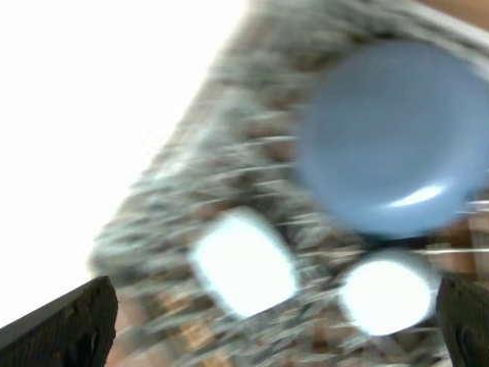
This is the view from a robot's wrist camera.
the wide blue plate-bowl width = 17 cm
the wide blue plate-bowl camera range = 29 cm
